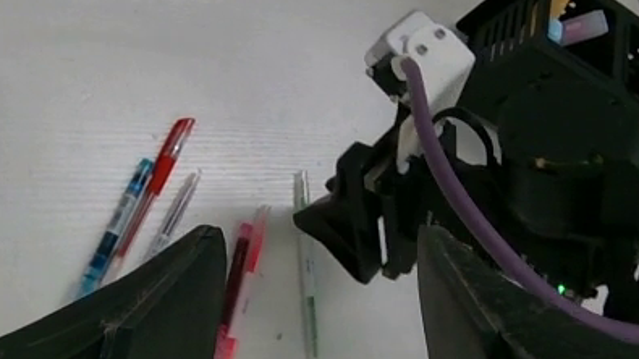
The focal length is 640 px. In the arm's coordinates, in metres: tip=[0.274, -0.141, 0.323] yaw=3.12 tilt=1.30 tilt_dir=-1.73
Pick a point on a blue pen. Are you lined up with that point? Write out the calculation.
Blue pen: at (125, 207)
Where the gripper would land, going straight down: (114, 351)
Gap right in the image ≈ -0.005 m
Gap up in the image ≈ 0.094 m
Image right, in the arm's axes = (cos(yaw), sin(yaw)) = (cos(3.12), sin(3.12)) = (-1.000, 0.022)
Image up, in the arm's axes = (-sin(yaw), cos(yaw)) = (-0.022, -1.000)
Move = gap right · image right + gap up · image up = -0.005 · (-1.000, 0.022) + 0.094 · (-0.022, -1.000) = (0.003, -0.094) m
Goal = tip + move = (0.274, -0.141) + (0.003, -0.094) = (0.277, -0.235) m
Length of the move = √(0.003² + (-0.094)²) = 0.094 m
Lined up (within 0.02 m)? 0.094 ≥ 0.02, so no
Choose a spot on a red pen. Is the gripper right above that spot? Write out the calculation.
Red pen: at (180, 133)
Where the gripper would land, going straight down: (114, 351)
Gap right in the image ≈ 0.027 m
Gap up in the image ≈ 0.157 m
Image right, in the arm's axes = (cos(yaw), sin(yaw)) = (cos(3.12), sin(3.12)) = (-1.000, 0.022)
Image up, in the arm's axes = (-sin(yaw), cos(yaw)) = (-0.022, -1.000)
Move = gap right · image right + gap up · image up = 0.027 · (-1.000, 0.022) + 0.157 · (-0.022, -1.000) = (-0.030, -0.156) m
Goal = tip + move = (0.274, -0.141) + (-0.030, -0.156) = (0.244, -0.297) m
Length of the move = √((-0.030)² + (-0.156)²) = 0.159 m
Lined up (within 0.02 m)? 0.159 ≥ 0.02, so no
